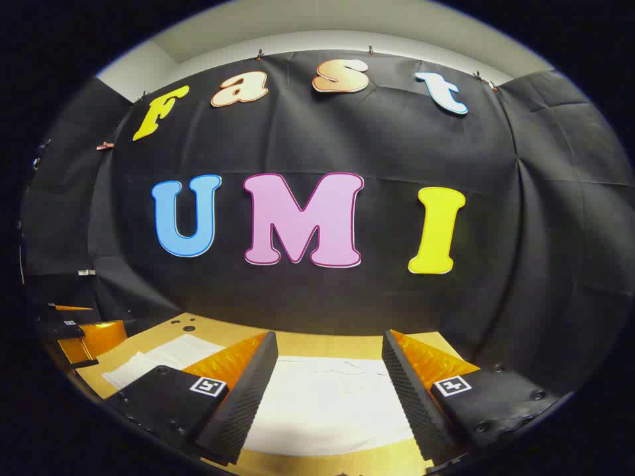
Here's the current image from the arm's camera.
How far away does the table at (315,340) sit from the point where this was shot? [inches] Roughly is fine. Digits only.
25
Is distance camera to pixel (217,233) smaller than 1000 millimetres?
Yep
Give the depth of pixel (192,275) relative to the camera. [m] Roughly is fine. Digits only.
0.66
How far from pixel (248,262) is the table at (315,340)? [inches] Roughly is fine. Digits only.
15
